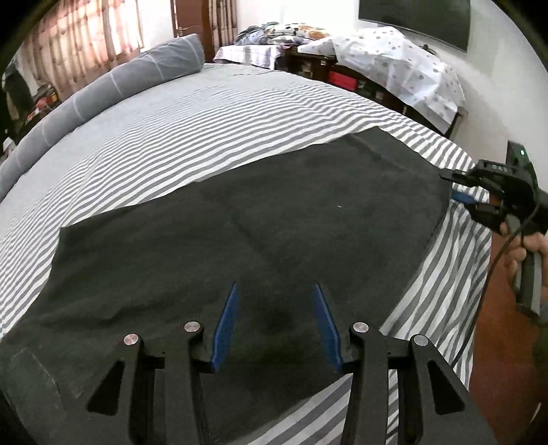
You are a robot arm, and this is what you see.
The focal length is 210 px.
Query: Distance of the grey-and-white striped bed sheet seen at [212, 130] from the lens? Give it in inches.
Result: 12.0
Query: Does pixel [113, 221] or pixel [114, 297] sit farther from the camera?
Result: pixel [113, 221]
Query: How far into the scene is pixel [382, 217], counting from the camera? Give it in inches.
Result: 7.7
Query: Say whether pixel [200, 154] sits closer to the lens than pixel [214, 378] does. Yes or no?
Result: no
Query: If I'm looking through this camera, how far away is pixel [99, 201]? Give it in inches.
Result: 8.3
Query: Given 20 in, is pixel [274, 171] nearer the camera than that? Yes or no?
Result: yes
